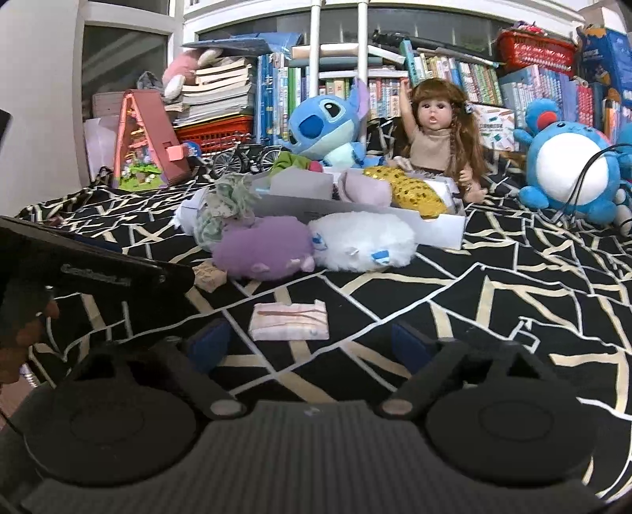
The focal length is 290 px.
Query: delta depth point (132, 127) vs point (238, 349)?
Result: 39.7cm.
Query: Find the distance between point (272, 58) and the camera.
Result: 56.3cm.
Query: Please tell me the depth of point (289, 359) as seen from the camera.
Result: 14.9cm.
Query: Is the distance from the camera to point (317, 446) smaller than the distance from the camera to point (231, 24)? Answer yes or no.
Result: Yes.
